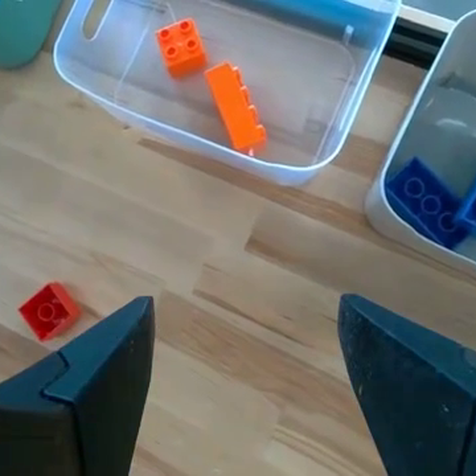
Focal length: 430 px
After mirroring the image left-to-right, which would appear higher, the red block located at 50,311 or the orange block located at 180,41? The orange block.
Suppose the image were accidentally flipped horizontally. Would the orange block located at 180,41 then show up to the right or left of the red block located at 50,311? Left.
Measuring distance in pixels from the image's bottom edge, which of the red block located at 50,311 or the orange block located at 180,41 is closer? The red block.
